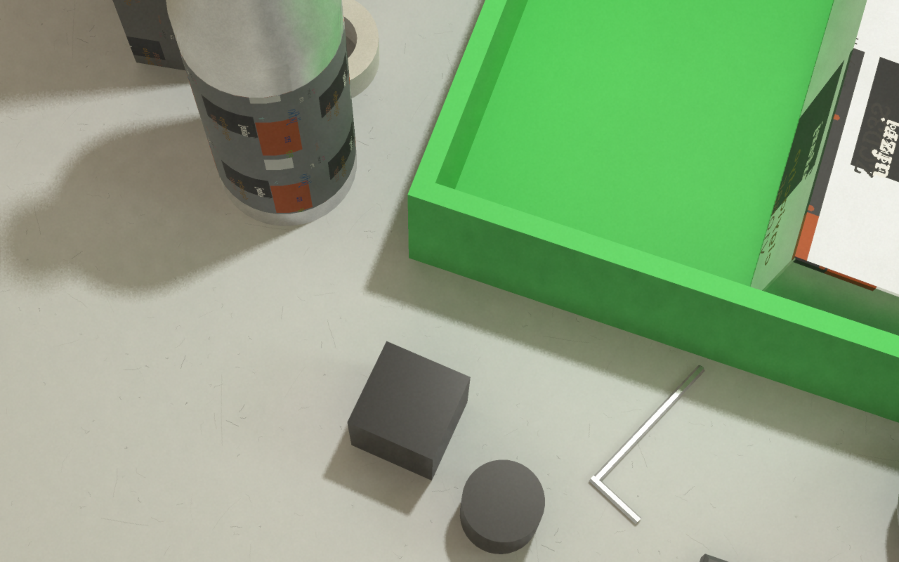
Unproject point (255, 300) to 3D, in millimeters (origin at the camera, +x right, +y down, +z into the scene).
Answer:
(-94, 9, 667)

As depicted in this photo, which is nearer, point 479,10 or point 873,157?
point 873,157

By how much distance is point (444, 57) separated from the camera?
0.717 metres

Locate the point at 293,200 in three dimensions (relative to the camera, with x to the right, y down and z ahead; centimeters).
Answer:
(-7.4, -3.8, 65.4)

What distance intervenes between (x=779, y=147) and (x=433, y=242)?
0.620ft

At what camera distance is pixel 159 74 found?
710mm

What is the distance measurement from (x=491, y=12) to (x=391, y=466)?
0.707 feet

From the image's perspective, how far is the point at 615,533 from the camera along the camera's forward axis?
2.069 ft

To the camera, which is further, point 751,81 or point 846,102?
point 751,81

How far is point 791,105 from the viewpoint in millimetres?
708

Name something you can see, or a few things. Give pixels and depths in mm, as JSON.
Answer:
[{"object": "hex key", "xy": [635, 440], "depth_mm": 643}, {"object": "cylinder", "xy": [501, 506], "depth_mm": 603}]

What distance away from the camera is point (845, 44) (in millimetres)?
650

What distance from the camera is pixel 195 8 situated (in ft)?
1.728

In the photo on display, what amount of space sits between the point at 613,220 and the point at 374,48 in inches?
5.82

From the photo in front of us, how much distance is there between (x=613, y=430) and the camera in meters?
0.648

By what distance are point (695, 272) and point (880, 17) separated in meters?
0.154

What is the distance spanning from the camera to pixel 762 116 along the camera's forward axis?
705mm

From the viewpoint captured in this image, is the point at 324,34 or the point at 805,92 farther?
the point at 805,92
